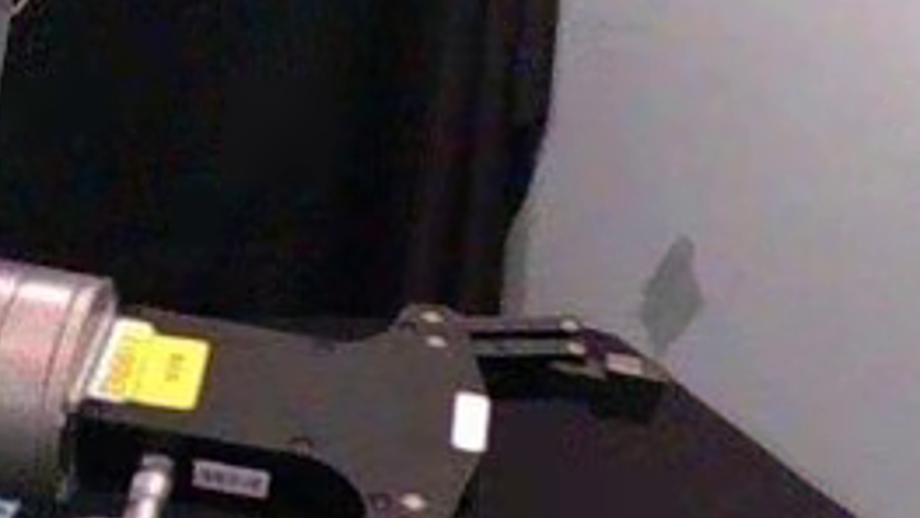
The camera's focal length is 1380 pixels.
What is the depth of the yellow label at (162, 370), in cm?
32.8
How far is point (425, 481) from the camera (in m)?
0.333
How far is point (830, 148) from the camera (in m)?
0.689
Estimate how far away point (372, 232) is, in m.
0.991
